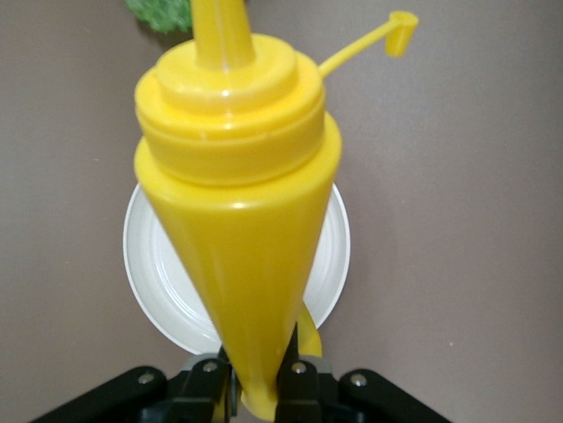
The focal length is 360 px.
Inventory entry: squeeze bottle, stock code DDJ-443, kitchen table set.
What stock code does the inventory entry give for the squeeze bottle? The stock code is DDJ-443.
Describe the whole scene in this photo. A yellow squeeze bottle with a nozzle and an attached cap is held between black gripper fingers. Behind it is a round white plate on a plain brownish-grey surface. Something green and frilly is partly visible at the top edge.
Give me the range from the camera to the bottle located at x=236, y=201. Measure in centimetres. Round it. 6 cm
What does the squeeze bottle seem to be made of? Smooth, glossy plastic
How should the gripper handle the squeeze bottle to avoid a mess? Hold it gently but securely, without squeezing hard enough to push out anything inside.
